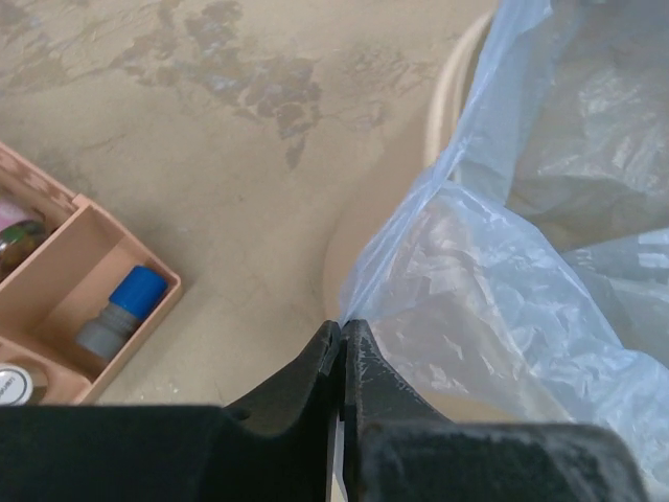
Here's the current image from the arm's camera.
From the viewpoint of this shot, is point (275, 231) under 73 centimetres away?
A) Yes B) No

A

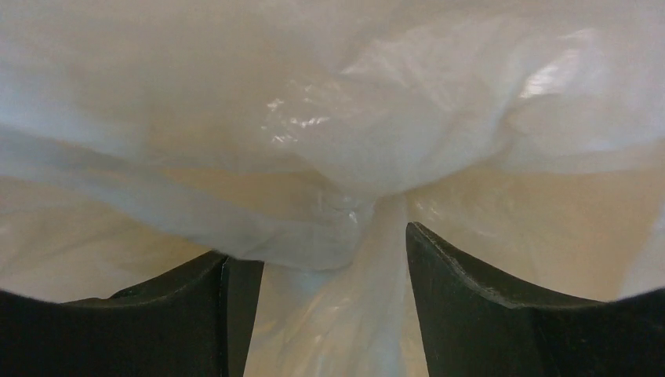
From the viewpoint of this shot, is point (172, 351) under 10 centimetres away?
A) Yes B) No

A

